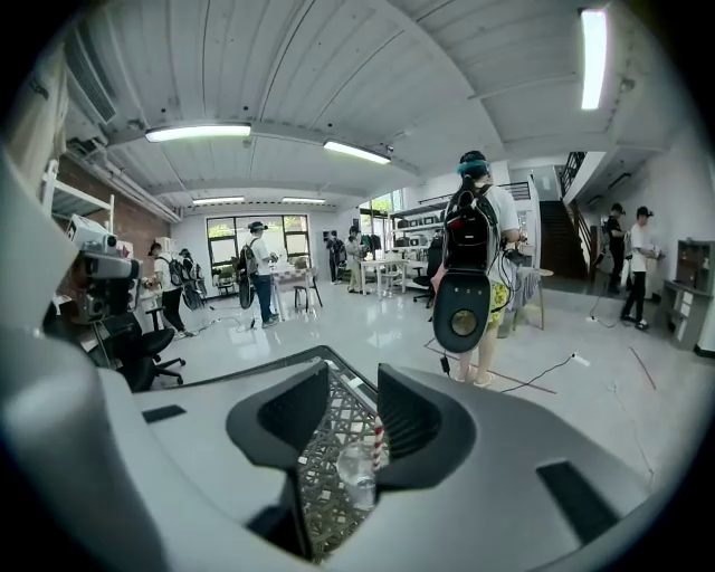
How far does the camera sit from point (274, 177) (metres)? 3.262m
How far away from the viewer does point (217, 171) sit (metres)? 2.389m
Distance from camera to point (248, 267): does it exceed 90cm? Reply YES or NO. YES
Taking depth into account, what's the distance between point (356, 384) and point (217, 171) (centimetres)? 421.5cm
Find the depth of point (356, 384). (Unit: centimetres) 42.0cm
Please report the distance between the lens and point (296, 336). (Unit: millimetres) 2122mm
